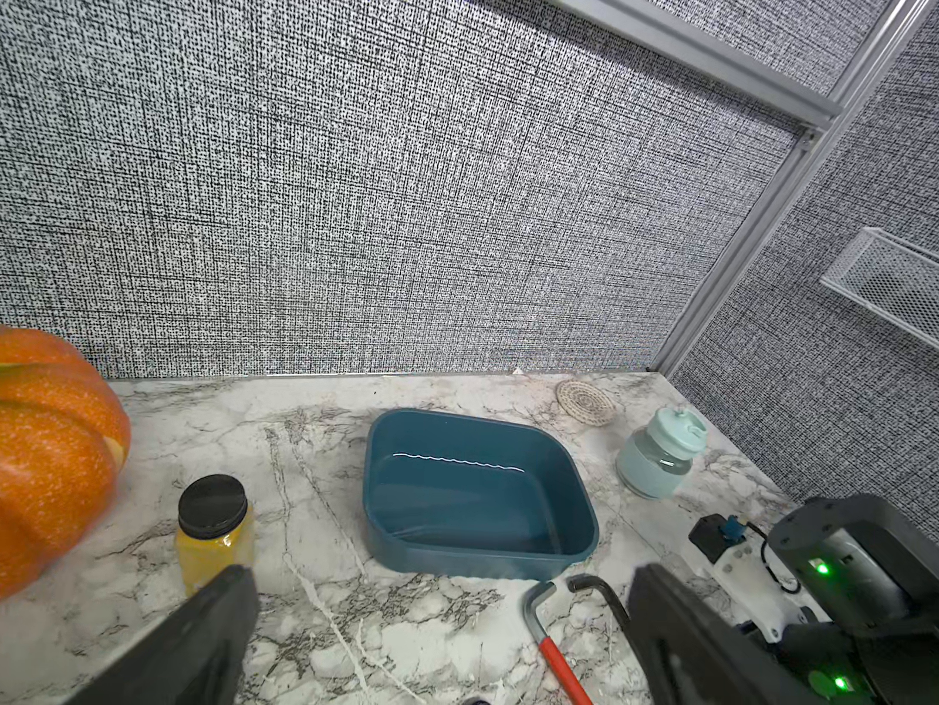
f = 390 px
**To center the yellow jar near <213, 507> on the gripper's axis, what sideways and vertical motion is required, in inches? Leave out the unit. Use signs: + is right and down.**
-6.1, 4.8

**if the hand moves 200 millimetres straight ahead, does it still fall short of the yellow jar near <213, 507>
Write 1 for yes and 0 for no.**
0

